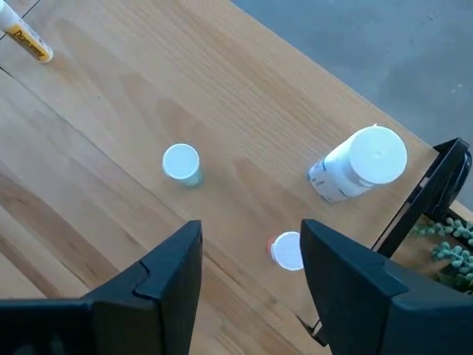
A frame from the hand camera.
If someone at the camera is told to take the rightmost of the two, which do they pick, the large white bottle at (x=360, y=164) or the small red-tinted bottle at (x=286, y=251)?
the large white bottle

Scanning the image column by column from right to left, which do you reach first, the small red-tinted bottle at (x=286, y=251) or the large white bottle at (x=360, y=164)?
the large white bottle

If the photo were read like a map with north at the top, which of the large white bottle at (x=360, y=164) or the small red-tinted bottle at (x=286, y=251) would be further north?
the large white bottle

